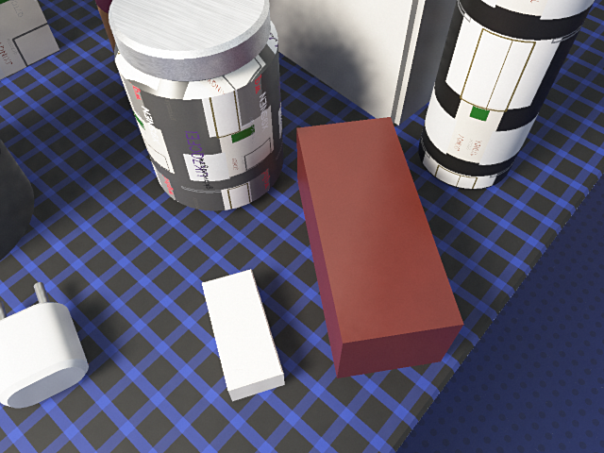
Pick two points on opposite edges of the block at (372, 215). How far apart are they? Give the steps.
Real size ≈ 12.1 cm
Endpoints: (354, 121), (403, 367)
Size in pixels = √((403 - 354)² + (367 - 121)²) = 251 px
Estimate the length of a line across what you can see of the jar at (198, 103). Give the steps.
Real size ≈ 6.8 cm
Endpoints: (132, 107), (280, 100)
Size in pixels = √((280 - 132)² + (107 - 100)²) = 148 px
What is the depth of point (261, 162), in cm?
26.9
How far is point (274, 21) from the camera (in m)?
0.348
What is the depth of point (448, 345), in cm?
22.7
